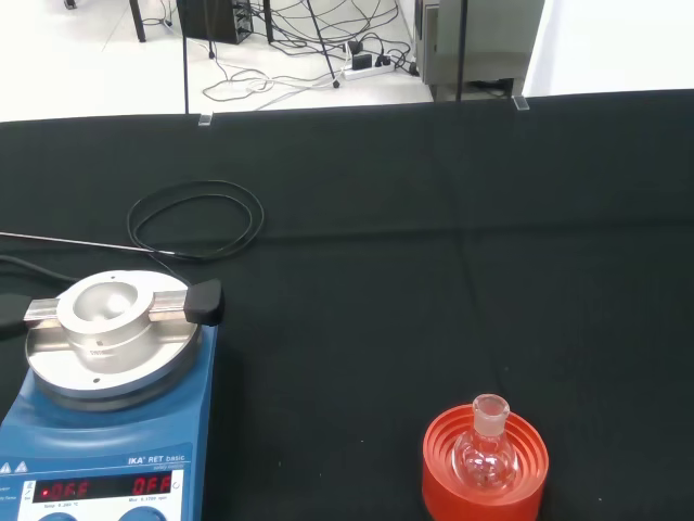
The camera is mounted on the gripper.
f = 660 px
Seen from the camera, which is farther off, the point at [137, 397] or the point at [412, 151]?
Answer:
the point at [412, 151]
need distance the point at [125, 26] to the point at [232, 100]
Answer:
around 104.1 cm
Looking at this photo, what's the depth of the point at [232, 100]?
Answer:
around 285.4 cm
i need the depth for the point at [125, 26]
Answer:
around 346.4 cm
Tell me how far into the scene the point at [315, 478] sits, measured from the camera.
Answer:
around 55.6 cm
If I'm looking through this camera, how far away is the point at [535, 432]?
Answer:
around 52.4 cm
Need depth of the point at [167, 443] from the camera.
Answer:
around 51.9 cm
